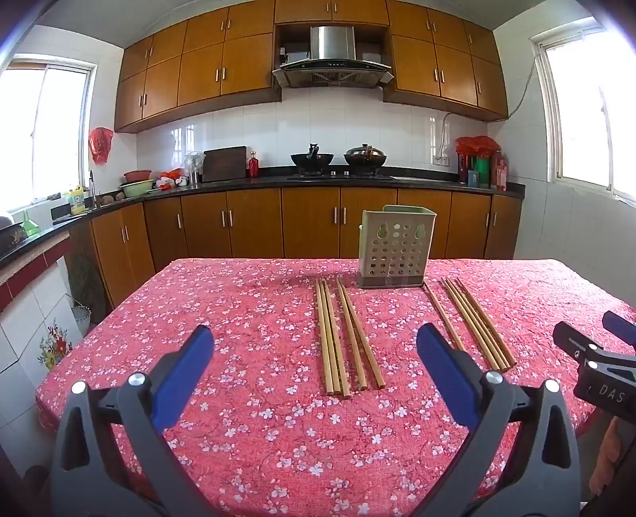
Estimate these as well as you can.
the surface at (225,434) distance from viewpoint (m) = 0.164
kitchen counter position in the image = (318,181)
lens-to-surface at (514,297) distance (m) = 0.365
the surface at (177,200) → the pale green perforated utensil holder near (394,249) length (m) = 1.625
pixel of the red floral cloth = (247,318)
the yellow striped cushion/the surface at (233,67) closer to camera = not visible
